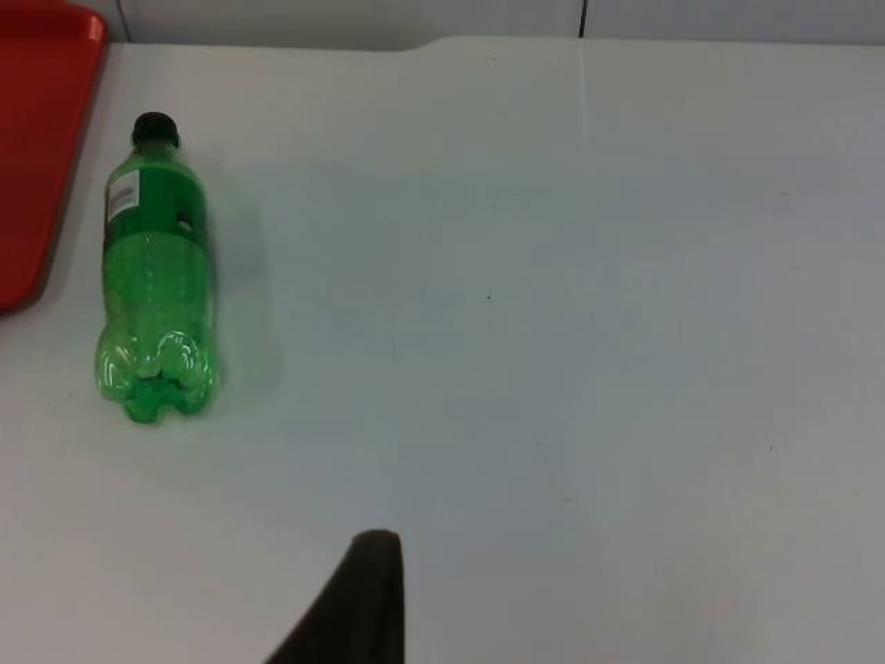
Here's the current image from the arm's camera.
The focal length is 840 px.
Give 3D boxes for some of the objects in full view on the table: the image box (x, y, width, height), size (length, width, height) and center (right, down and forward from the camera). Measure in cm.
green plastic bottle: [95, 112, 122, 311]; [23.1, 5.8, 6.0]; [-16.8, -5.0, 51.6] cm

